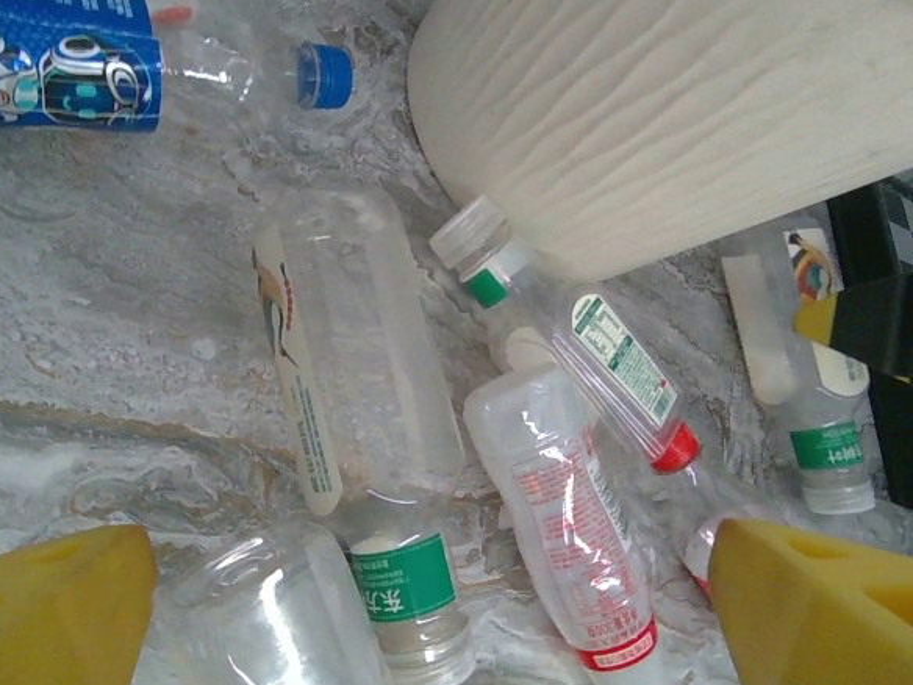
If I tell the robot to shift its gripper leftward in the camera frame, will that help it reach the white cap at pixel <841, 501>?
no

If you rotated this photo by 180 degrees, would the white cap at pixel <841, 501> be the lower of the two, compared with the blue label at pixel <14, 47>?
no

After turning the image 90 degrees counterclockwise, is the white cap at pixel <841, 501> below or above the blue label at pixel <14, 47>?
above

Which way should the blue label at pixel <14, 47> slide to reach the nearer side edge of the photo, right or left?
left

